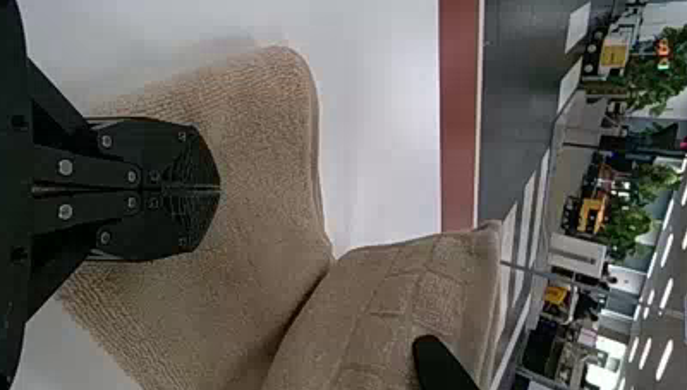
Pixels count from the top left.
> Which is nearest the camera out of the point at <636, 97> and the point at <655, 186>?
The point at <636, 97>
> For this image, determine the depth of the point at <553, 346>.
8.18 metres
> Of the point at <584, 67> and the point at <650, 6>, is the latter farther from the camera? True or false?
True
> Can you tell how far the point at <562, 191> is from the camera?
7.79 metres
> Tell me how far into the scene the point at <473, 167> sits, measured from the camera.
3.15 metres
